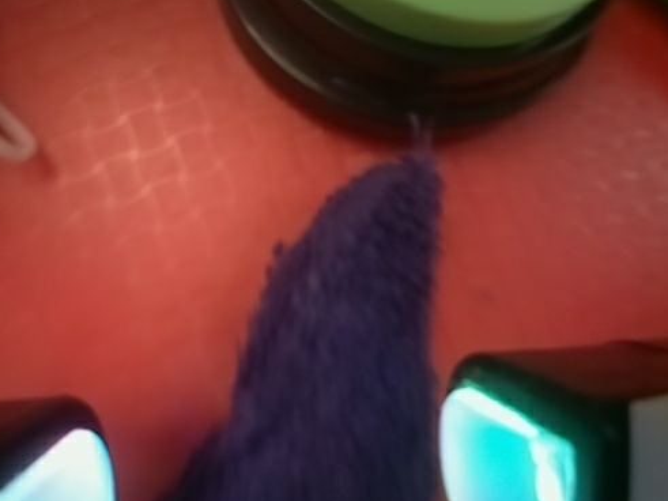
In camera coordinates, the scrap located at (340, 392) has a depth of 3.1 inches.
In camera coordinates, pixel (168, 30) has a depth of 3.7 inches.
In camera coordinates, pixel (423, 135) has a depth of 3.9 inches.
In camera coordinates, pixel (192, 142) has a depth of 3.7 inches.
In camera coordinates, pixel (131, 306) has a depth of 3.5 inches.
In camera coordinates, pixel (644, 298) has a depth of 4.2 inches.
